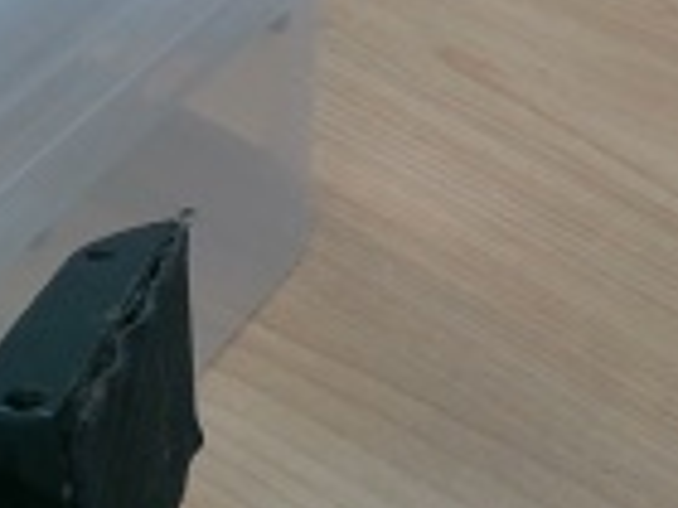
**Question:** The spot at pixel (x=636, y=215) or the spot at pixel (x=75, y=45), which one's closer?
**Answer:** The spot at pixel (x=75, y=45).

**Question:** Which is closer to the camera if you compare the spot at pixel (x=133, y=283) and the spot at pixel (x=675, y=224)?
**Answer:** The spot at pixel (x=133, y=283).

**Question:** What distance separates the spot at pixel (x=288, y=2) from the camera?
**Answer:** 18.0 cm.

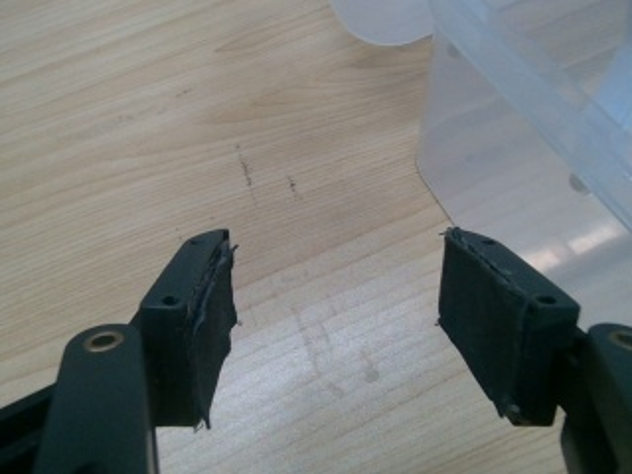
**Question:** The spot at pixel (x=336, y=234) or the spot at pixel (x=271, y=74), which one's closer?
**Answer:** The spot at pixel (x=336, y=234).

**Question:** Which is closer to the camera if you compare the spot at pixel (x=271, y=72) and the spot at pixel (x=273, y=190)?
**Answer:** The spot at pixel (x=273, y=190).

**Question:** What distance separates the spot at pixel (x=162, y=174) from the camera?
**Answer:** 23.5 cm.

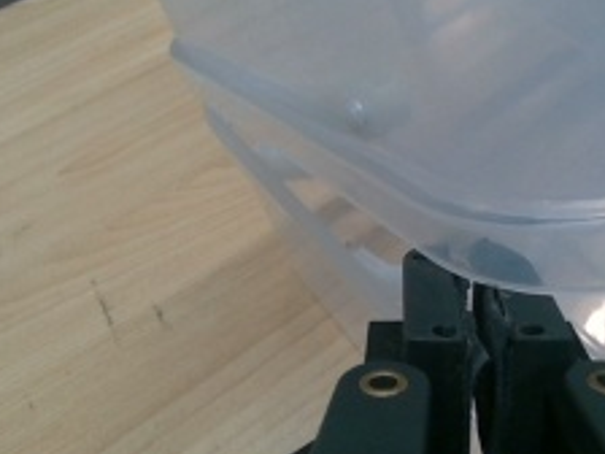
**Question:** What distance separates the spot at pixel (x=141, y=195) from the camera?
**Answer:** 32.8 cm.

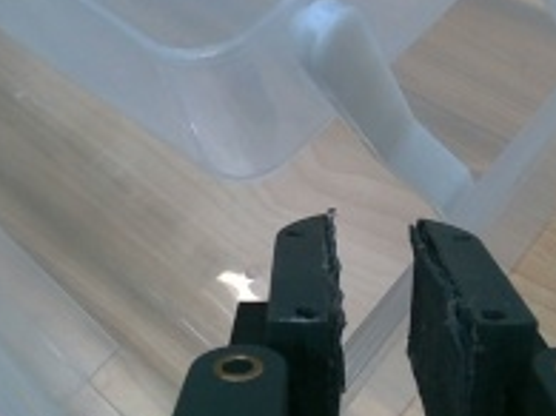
**Question:** What distance separates the spot at pixel (x=449, y=320) from the camera?
**Answer:** 8.0 cm.

